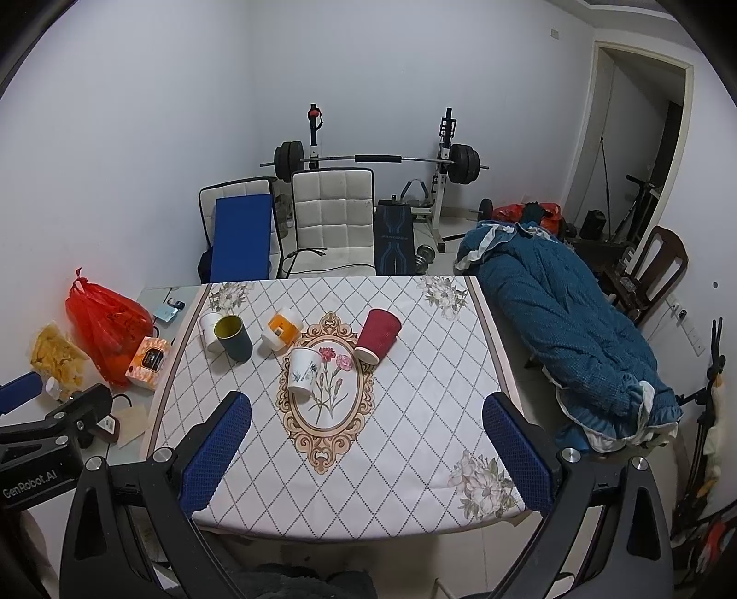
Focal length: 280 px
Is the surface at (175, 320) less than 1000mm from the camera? yes
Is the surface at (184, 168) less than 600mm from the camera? no
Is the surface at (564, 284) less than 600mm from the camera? no
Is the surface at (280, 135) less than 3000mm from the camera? yes
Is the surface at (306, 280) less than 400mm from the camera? no
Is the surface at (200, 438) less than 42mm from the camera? no
